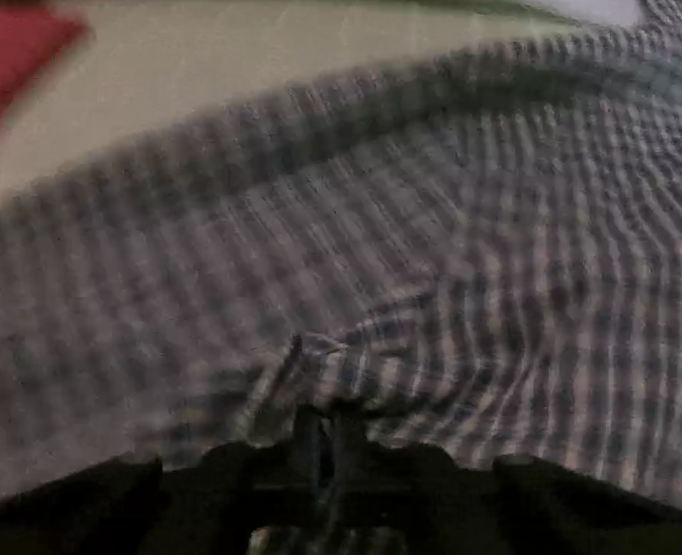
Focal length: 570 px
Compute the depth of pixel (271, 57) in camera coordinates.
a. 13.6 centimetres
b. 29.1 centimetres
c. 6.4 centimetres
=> b
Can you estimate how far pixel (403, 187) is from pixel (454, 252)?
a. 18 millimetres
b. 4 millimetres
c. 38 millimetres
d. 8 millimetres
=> c
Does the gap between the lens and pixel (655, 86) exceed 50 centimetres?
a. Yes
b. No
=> b
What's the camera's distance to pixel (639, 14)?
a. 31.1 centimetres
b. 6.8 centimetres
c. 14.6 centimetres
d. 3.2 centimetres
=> a
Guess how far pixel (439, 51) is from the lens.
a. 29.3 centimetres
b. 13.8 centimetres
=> a
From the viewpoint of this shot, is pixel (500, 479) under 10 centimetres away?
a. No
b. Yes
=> b
